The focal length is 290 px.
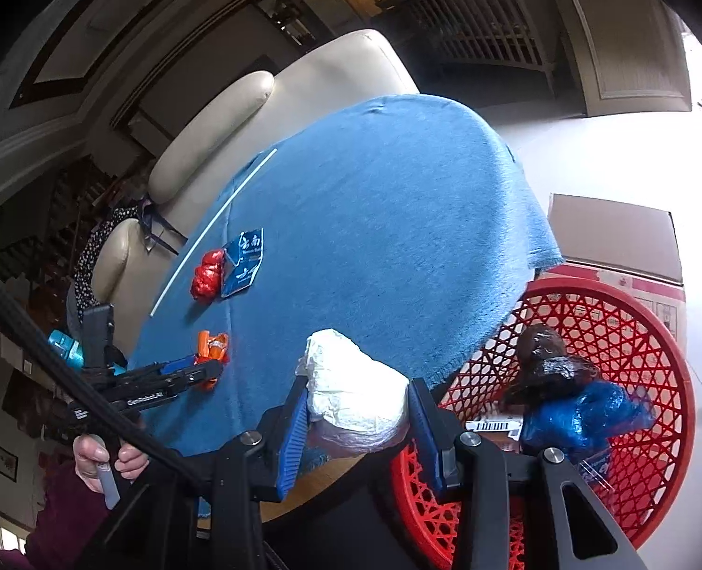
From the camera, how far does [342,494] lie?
14.7cm

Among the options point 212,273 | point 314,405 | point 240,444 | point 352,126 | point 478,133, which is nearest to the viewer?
point 240,444

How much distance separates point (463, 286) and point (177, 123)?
16.672 ft

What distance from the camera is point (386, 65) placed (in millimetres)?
695

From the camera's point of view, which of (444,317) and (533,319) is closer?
(444,317)

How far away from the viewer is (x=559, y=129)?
0.987 metres

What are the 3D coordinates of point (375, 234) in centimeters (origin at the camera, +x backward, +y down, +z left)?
(-26.7, -4.8, -2.3)

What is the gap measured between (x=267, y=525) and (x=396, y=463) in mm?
113

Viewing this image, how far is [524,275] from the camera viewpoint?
0.189m

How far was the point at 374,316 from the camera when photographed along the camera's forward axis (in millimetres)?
213

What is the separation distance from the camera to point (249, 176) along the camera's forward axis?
2.369ft

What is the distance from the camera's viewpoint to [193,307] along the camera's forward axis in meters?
0.449

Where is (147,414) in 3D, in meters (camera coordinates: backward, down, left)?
(-0.370, 0.214, 0.354)

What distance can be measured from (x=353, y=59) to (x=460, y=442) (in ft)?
3.017

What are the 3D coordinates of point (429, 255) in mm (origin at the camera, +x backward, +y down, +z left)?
(-216, -23, -60)

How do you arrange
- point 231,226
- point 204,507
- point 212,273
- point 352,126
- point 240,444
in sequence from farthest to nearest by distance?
point 231,226, point 352,126, point 212,273, point 204,507, point 240,444

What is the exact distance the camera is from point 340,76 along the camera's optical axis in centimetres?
68.1

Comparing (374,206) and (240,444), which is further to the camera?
(374,206)

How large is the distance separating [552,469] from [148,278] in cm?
116.6

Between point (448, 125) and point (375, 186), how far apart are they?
0.133 meters

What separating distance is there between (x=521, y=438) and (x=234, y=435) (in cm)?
25.1

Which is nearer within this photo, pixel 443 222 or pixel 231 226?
pixel 443 222

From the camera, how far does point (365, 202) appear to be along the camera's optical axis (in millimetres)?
310
